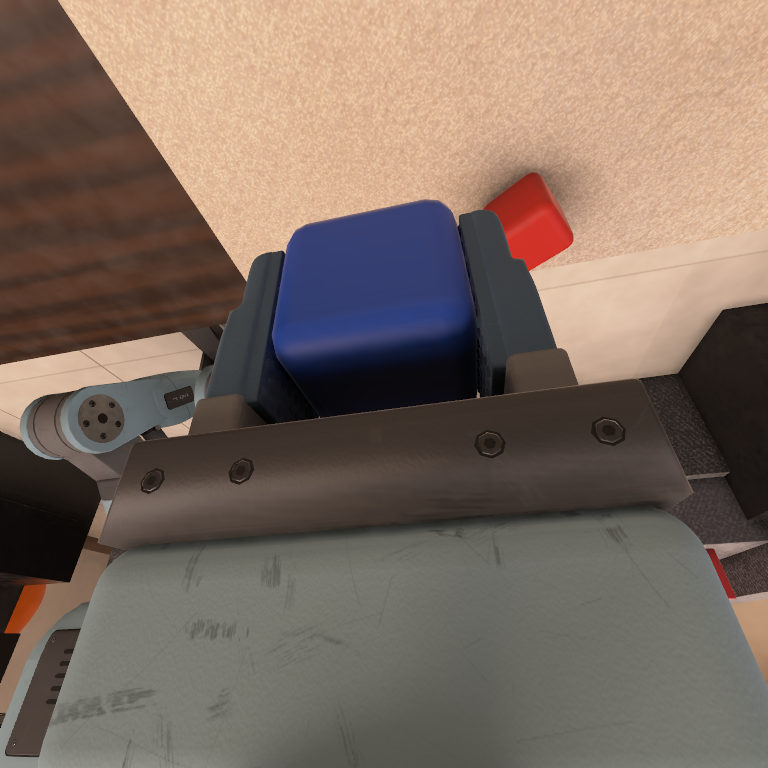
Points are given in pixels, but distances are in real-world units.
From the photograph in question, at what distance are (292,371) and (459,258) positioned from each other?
4.9 cm

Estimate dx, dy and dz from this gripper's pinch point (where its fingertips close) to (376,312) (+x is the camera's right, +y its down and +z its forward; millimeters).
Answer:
(-1, 17, -40)

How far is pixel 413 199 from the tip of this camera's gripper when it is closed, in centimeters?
22.2

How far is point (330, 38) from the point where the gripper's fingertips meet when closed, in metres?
0.201

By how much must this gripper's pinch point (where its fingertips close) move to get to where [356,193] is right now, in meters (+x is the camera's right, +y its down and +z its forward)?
(-0.021, -0.117, 0.183)

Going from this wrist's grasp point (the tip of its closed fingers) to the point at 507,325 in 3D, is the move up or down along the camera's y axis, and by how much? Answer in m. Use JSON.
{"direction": "down", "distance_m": 0.021}

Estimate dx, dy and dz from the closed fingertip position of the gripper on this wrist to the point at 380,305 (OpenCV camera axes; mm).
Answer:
(0, 16, -39)

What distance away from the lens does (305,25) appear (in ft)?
0.739

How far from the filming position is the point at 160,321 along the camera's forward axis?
53.9 cm

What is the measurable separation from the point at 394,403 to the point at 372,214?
5.2cm

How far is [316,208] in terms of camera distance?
319 mm

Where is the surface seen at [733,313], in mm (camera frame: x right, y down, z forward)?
(1027, -207, 1154)

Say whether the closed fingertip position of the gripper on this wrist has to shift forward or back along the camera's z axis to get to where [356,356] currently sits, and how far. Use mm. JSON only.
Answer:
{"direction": "back", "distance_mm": 36}

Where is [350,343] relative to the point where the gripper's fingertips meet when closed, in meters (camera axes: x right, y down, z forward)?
(-0.007, 0.024, -0.039)

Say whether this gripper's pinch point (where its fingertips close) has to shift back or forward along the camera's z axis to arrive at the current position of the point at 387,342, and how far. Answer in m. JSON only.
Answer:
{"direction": "back", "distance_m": 0.039}

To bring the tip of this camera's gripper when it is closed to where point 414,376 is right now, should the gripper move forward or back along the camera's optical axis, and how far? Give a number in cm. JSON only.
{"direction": "back", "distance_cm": 2.9}

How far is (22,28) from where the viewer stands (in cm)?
28.3

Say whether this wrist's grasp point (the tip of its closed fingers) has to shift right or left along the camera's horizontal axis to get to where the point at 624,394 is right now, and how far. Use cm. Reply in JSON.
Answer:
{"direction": "right", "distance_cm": 3.9}

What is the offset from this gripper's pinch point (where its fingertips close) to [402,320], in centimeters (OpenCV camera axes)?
(0.5, 1.9, -4.1)

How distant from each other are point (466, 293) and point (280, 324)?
0.044m
